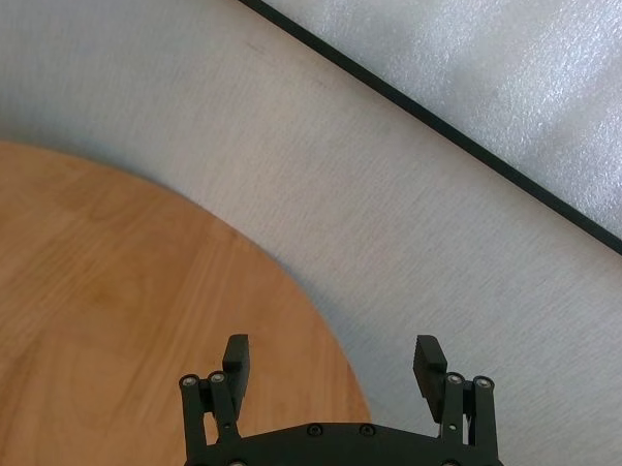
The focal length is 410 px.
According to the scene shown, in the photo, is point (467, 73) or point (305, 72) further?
point (305, 72)

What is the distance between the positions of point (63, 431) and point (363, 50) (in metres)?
0.386

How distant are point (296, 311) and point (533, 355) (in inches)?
11.45

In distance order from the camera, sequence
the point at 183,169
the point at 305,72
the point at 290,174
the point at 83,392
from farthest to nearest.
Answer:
the point at 183,169
the point at 290,174
the point at 305,72
the point at 83,392

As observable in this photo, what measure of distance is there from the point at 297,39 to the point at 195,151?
7.08 inches

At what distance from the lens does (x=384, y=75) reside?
15.21 inches

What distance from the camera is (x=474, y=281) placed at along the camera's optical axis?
46.8cm

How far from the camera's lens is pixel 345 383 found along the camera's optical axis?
1.362 ft

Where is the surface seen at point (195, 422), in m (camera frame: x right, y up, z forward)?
(-0.035, -0.057, 0.121)

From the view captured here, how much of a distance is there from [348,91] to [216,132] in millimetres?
164

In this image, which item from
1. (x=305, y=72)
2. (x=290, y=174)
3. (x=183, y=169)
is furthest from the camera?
(x=183, y=169)

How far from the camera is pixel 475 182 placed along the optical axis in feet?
1.391

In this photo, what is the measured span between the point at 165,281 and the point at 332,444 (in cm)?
33.2

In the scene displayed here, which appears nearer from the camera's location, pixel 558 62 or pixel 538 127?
pixel 558 62

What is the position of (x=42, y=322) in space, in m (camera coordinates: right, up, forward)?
(-0.205, -0.069, 0.305)

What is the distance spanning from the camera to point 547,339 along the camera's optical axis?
0.473 metres

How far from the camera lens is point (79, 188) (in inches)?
17.26

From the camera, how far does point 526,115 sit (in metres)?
0.367

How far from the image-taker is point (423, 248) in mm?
469

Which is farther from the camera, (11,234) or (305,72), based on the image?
(305,72)

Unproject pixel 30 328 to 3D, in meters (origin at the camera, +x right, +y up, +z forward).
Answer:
(-0.210, -0.071, 0.298)

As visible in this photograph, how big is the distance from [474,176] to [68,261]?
400 mm

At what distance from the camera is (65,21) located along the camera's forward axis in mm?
475
